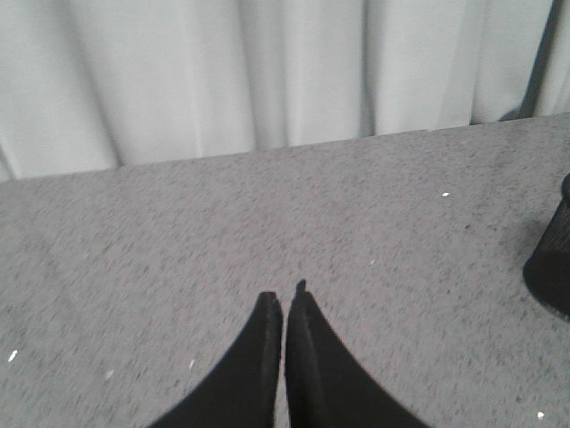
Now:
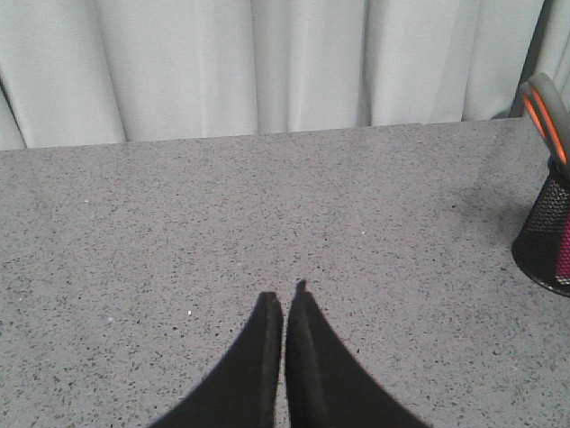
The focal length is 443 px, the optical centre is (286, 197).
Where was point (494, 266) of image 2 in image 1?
[513, 296]
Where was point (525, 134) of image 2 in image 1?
[538, 137]
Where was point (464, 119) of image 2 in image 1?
[473, 122]
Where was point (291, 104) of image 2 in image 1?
[290, 117]
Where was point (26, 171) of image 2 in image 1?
[15, 206]
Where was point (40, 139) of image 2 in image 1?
[26, 169]
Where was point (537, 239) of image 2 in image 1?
[558, 267]
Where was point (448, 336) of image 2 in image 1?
[468, 383]
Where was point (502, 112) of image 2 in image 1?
[512, 110]
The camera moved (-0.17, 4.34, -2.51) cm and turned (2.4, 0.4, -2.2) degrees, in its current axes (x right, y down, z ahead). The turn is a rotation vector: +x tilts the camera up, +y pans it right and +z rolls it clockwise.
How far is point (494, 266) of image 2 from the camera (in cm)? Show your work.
Match in image 1: (513, 296)
Lens distortion: small
Without the rotation = (513, 296) rotated by (-2.4, -0.4, 2.2) degrees = (507, 324)
Parallax in y = 324 − 266 = 58 px
Pixels from centre = 324 − 197 = 127 px
Depth = (focal length × move down − pixels from centre × move ahead) ÷ parallax = (443 × 4.34 − 127 × (-2.51)) ÷ 58 = (1922.62 − (-318.77)) ÷ 58 = 2241.39 ÷ 58 = 38.6 cm
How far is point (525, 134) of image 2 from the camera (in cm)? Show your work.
Match in image 1: (538, 137)
Lens distortion: small
Without the rotation = (538, 137) rotated by (-2.4, -0.4, 2.2) degrees = (535, 166)
Parallax in y = 166 − 134 = 32 px
Pixels from centre = 166 − 197 = -31 px
Depth = (focal length × move down − pixels from centre × move ahead) ÷ parallax = (443 × 4.34 − (-31) × (-2.51)) ÷ 32 = (1922.62 − 77.81) ÷ 32 = 1844.81 ÷ 32 = 57.7 cm
